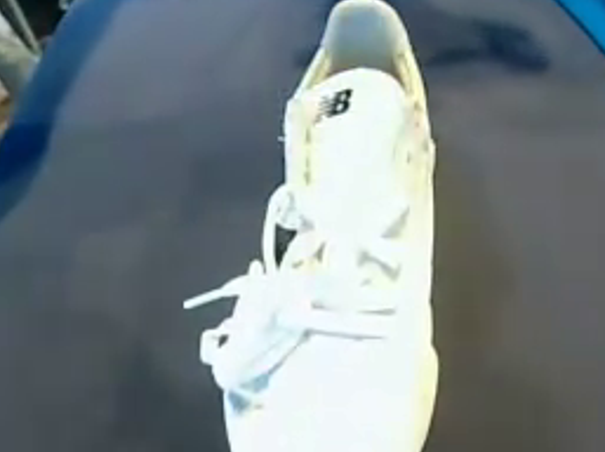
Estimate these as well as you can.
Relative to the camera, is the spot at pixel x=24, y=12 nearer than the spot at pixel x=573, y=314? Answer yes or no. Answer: no
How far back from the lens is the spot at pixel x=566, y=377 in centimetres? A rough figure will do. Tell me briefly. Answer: The depth is 25 cm.
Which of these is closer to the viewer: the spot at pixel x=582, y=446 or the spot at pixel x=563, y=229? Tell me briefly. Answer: The spot at pixel x=582, y=446, by the look of it.
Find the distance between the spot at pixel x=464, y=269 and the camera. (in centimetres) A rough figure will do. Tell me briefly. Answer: Roughly 30 cm.
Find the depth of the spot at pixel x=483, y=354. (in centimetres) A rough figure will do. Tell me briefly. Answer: Looks like 26 cm.
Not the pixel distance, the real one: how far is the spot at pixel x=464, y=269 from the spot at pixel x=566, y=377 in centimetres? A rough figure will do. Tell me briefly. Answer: About 9 cm.
